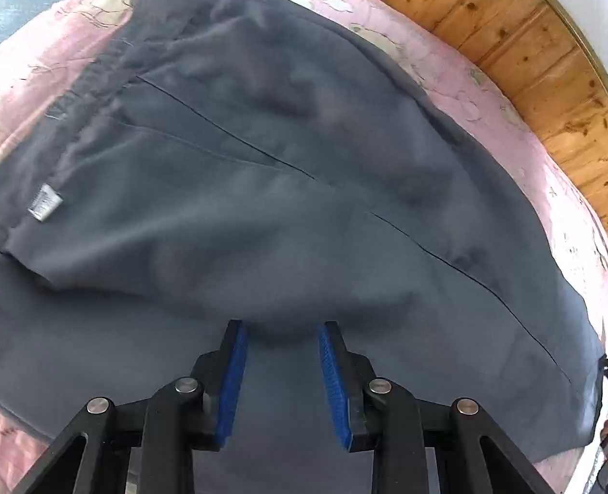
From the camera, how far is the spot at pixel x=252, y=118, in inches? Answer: 6.6 in.
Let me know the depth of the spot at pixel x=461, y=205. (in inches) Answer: 7.6 in.
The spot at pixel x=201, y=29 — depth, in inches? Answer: 6.9 in.
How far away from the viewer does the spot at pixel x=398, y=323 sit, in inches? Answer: 6.1 in.
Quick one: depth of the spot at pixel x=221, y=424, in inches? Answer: 2.6 in.
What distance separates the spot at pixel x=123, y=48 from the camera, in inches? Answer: 6.1 in.
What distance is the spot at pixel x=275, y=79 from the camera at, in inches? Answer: 7.0 in.
